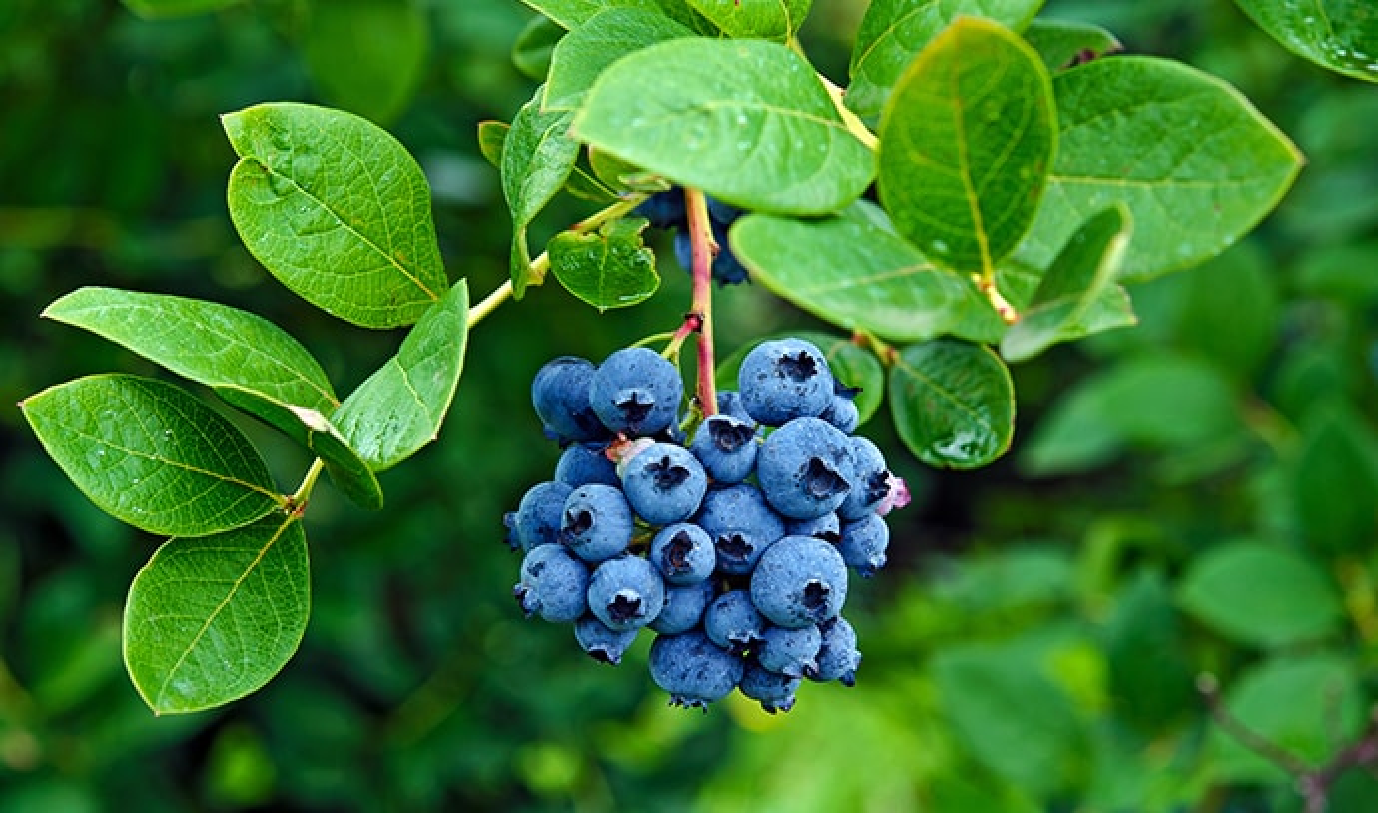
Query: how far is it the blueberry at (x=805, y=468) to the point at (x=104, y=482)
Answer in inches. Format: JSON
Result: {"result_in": 4.2}
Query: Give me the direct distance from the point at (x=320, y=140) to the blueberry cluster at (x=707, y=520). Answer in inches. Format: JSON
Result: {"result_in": 3.4}
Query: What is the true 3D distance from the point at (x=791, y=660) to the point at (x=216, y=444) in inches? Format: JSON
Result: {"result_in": 3.8}
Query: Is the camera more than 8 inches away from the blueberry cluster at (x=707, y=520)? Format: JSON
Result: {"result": true}
